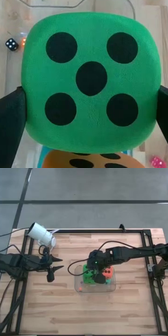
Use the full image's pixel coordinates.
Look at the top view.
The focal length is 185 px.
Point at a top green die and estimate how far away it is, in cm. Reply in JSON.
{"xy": [91, 80], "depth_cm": 9.8}
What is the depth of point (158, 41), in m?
0.28
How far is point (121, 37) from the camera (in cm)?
10.0
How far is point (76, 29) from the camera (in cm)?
10.1
